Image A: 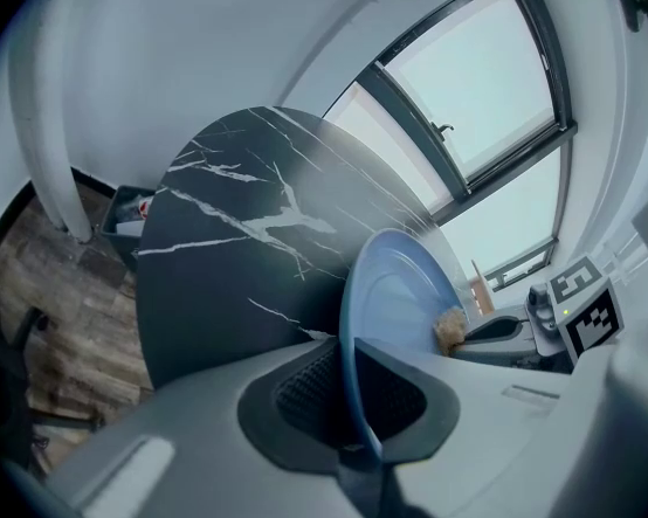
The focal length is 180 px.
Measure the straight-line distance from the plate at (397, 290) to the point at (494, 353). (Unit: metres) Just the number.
0.128
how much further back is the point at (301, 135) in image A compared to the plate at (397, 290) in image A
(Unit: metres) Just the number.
0.063
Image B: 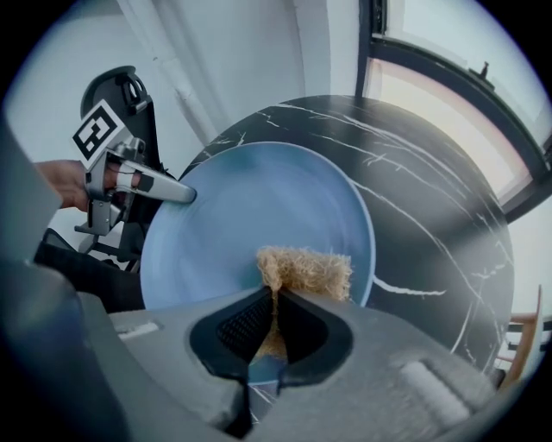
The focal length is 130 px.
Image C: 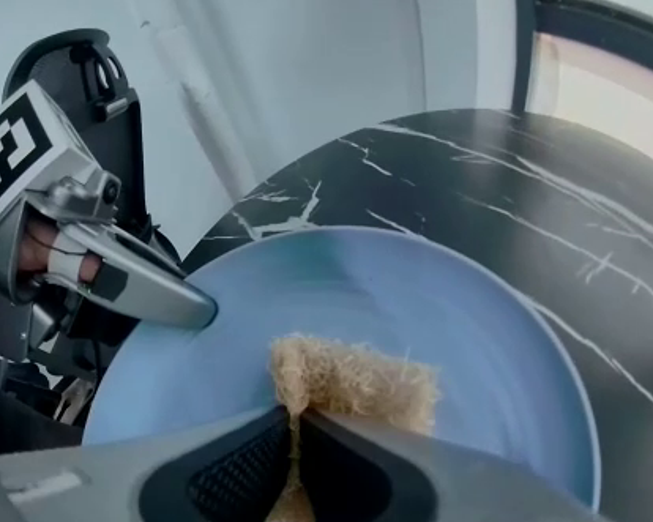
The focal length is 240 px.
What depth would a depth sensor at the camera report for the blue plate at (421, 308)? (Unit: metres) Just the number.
0.125
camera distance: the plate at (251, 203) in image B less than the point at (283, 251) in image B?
No.
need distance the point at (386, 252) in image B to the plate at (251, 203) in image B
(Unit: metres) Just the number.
0.161
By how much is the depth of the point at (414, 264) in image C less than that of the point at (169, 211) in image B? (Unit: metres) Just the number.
0.029
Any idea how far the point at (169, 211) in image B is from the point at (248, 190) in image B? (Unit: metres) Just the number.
0.121
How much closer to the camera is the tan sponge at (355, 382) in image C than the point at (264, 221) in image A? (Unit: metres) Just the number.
0.020
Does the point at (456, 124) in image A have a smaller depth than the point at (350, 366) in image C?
No.
